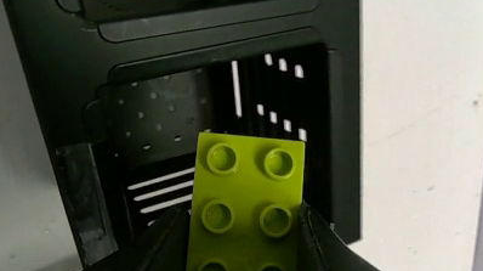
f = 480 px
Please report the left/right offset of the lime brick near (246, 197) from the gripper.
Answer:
Right 0.2cm
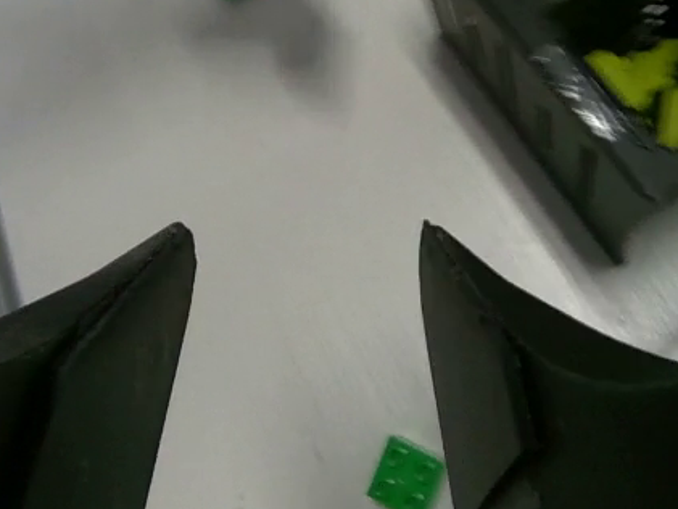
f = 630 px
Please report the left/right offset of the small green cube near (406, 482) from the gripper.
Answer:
Right 4.3cm
